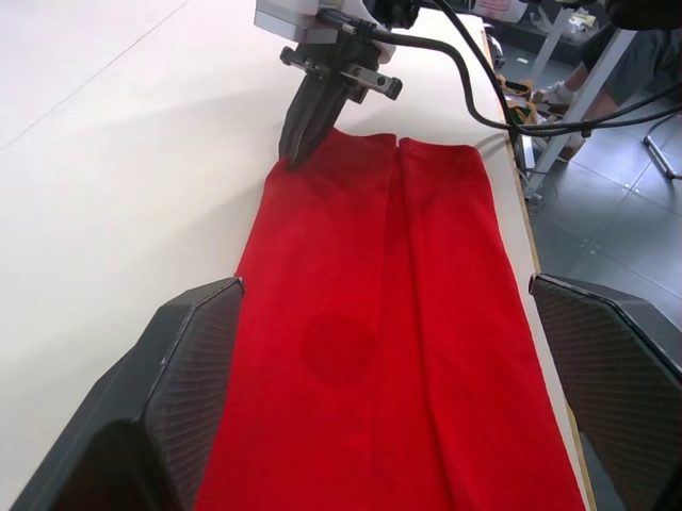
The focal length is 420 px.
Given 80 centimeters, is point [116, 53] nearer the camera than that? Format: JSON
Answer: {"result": true}
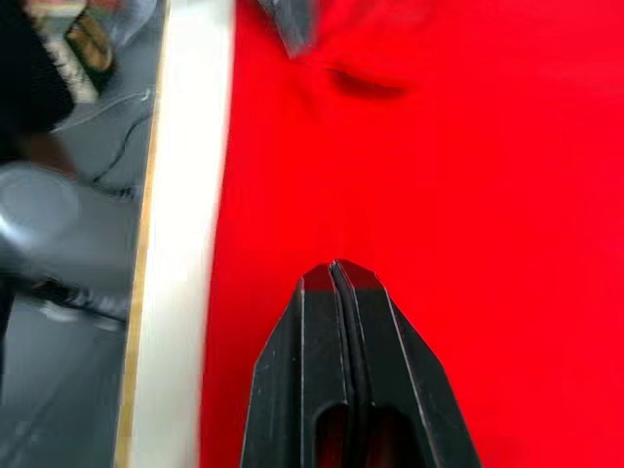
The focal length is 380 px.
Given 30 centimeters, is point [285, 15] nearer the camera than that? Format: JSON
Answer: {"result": true}
